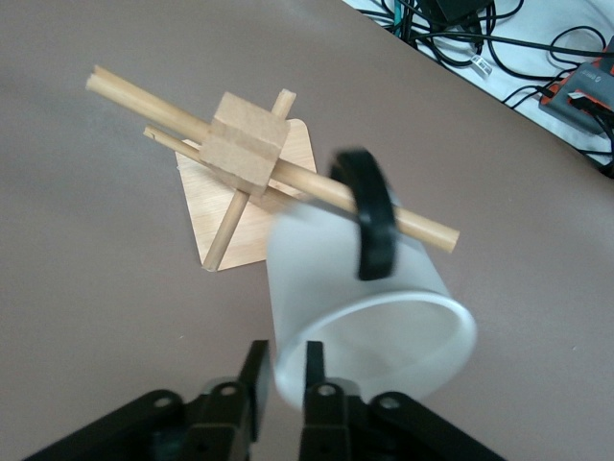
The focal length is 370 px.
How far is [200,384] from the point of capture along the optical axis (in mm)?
464

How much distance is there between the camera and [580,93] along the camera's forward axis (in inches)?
18.79

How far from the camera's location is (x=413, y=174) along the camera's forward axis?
0.490m

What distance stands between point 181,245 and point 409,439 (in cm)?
40.4

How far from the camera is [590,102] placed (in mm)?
473

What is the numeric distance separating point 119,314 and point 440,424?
44.0cm

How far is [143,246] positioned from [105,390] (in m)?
0.182

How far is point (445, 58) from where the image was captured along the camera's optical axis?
0.490 metres

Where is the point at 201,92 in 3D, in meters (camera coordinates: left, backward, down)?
(0.131, -0.449, -0.172)

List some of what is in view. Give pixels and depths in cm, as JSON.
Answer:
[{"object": "rack", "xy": [249, 145], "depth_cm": 12.6}]

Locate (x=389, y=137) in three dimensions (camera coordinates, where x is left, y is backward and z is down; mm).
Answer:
(-103, -483, -126)

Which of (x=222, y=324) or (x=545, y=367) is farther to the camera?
(x=545, y=367)

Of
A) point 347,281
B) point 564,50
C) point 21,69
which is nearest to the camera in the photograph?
point 347,281

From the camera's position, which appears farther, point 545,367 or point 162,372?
point 545,367

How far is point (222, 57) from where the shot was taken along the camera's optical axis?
45.0 cm

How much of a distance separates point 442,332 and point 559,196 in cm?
44.5

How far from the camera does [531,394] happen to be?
0.529 meters

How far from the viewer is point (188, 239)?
45.5 centimetres
